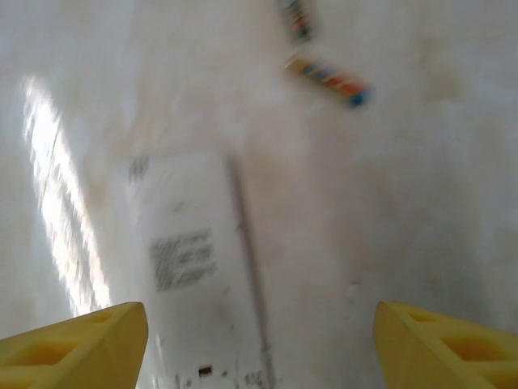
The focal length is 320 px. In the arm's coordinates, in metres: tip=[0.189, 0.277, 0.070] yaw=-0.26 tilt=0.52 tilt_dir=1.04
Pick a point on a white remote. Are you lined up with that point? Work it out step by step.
White remote: at (198, 267)
Going straight down, the gripper lands at: (244, 284)
Gap right in the image ≈ -0.020 m
Gap up in the image ≈ 0.008 m
Image right, in the arm's axes = (cos(yaw), sin(yaw)) = (cos(-0.26), sin(-0.26)) = (0.966, -0.257)
Image up, in the arm's axes = (-sin(yaw), cos(yaw)) = (0.257, 0.966)
Move = gap right * image right + gap up * image up = -0.020 * (0.966, -0.257) + 0.008 * (0.257, 0.966) = (-0.017, 0.013) m
Target = tip + move = (0.189, 0.277) + (-0.017, 0.013) = (0.172, 0.290) m
Length of the move = sqrt((-0.017)^2 + 0.013^2) = 0.021 m
Lined up (within 0.02 m)? 0.021 >= 0.02, so no
